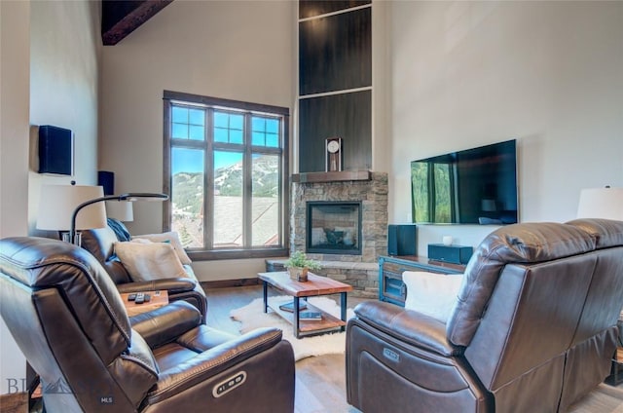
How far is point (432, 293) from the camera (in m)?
1.705
